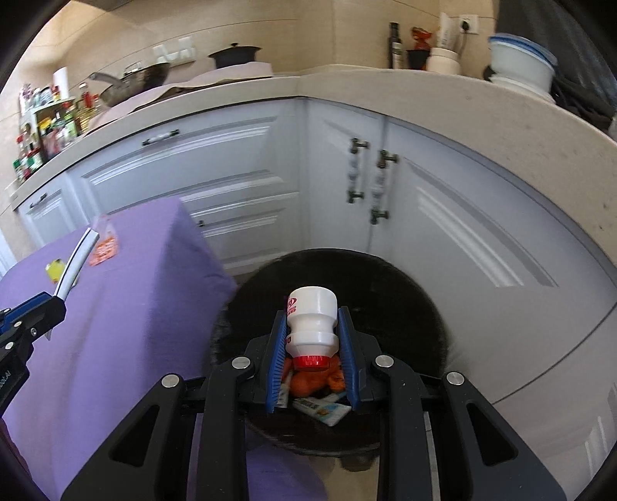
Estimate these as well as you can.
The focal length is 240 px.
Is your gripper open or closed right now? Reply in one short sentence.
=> My gripper is closed on an object.
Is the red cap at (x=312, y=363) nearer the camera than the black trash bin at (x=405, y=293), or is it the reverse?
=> The red cap
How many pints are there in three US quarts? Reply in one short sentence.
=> Three US quarts equal six US pints.
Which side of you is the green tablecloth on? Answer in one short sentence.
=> The tablecloth on the left is purple, not green.
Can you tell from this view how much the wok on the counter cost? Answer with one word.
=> No
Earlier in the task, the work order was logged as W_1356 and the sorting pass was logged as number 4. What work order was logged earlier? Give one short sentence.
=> The work order was logged as W_1356.
